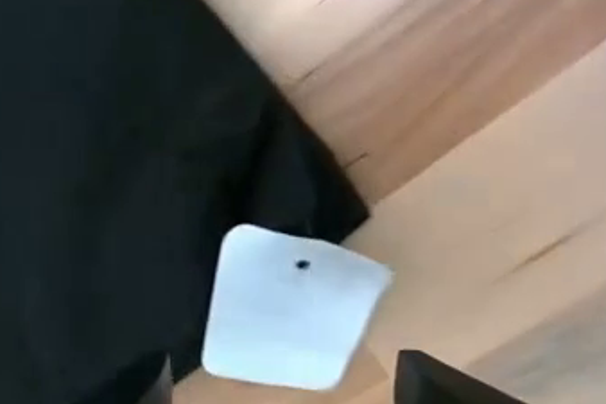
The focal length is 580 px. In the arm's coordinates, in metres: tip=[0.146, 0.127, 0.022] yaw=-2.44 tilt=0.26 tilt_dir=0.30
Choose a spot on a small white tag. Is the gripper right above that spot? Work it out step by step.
Small white tag: at (289, 309)
Where the gripper would land: (309, 327)
Error right in the picture ≈ -0.005 m
Error up in the picture ≈ 0.004 m
Picture right, in the arm's axes = (cos(yaw), sin(yaw)) = (cos(-2.44), sin(-2.44)) = (-0.764, -0.645)
Picture up, in the arm's axes = (-sin(yaw), cos(yaw)) = (0.645, -0.764)
Move = error right * picture right + error up * picture up = -0.005 * (-0.764, -0.645) + 0.004 * (0.645, -0.764) = (0.006, 0.000) m
New position = tip + move = (0.146, 0.127) + (0.006, 0.000) = (0.152, 0.127) m
Distance to move = sqrt(0.006^2 + 0.000^2) = 0.006 m
Lined up (within 0.02 m)? 0.006 < 0.02, so yes
